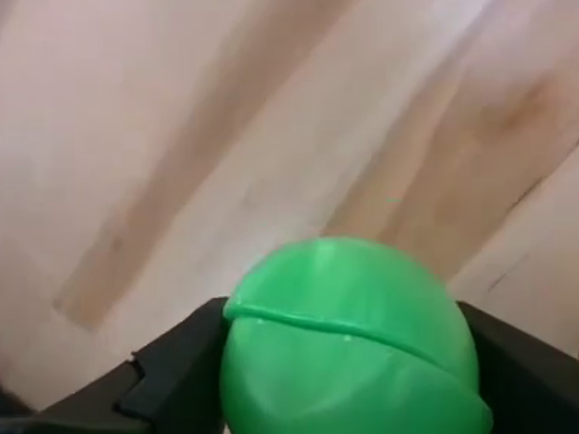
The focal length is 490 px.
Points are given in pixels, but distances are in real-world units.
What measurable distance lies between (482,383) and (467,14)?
8.6 cm

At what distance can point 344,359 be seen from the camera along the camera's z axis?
2.87 inches

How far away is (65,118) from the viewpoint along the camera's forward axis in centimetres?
14.1

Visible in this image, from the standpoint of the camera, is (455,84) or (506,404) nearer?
(506,404)

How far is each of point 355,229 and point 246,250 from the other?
0.033 metres

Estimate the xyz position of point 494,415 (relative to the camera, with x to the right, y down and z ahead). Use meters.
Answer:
(0.035, 0.033, 0.080)

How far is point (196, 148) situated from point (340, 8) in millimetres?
53

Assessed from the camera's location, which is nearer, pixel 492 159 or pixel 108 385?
pixel 108 385

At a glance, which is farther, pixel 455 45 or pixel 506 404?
pixel 455 45

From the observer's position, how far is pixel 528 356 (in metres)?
0.075

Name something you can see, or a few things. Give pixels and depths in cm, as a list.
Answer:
- round green plastic fruit (346, 367): 7.2 cm

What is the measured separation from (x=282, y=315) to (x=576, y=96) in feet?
0.309

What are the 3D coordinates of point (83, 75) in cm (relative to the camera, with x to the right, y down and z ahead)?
(-5.7, -3.9, 13.6)

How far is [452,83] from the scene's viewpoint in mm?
123

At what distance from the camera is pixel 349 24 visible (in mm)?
123

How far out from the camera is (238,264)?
146 millimetres

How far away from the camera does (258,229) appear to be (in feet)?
0.467

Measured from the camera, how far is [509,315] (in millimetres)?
138
